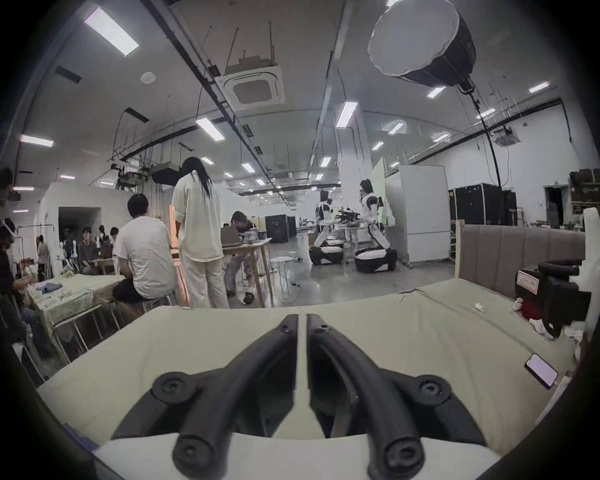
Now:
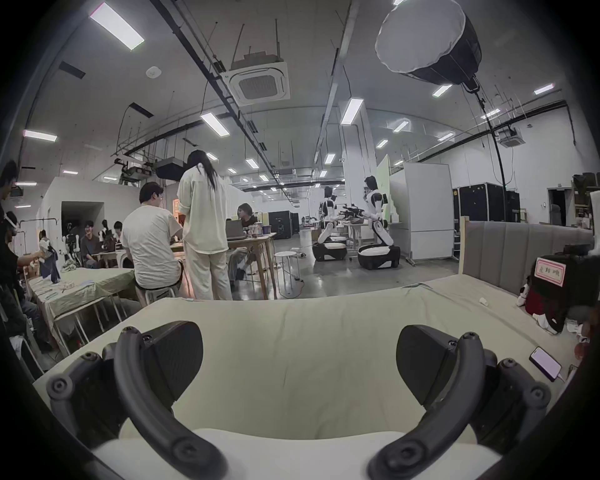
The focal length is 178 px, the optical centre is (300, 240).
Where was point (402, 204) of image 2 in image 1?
[398, 207]
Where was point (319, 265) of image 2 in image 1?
[316, 269]
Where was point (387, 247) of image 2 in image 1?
[384, 251]
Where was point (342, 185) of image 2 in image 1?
[338, 188]
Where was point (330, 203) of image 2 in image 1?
[326, 207]
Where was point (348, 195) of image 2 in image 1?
[344, 197]
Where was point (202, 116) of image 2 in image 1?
[198, 121]
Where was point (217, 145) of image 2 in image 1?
[213, 149]
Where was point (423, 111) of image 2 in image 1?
[418, 112]
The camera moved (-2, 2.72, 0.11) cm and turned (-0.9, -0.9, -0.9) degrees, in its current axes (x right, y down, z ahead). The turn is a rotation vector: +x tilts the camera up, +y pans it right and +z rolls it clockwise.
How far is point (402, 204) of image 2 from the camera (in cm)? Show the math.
In image 1: (398, 207)
Lens distortion: too large to triangulate
Depth by eye ~ 289.5 cm
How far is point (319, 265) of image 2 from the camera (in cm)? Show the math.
In image 1: (316, 269)
Lens distortion: small
Corrected for the turn = (316, 269) rotated by (0.9, 0.9, 0.9) degrees = (318, 266)
Parallax in x = 318 - 319 = -1 px, too small to triangulate
Depth by eye ~ 332.9 cm
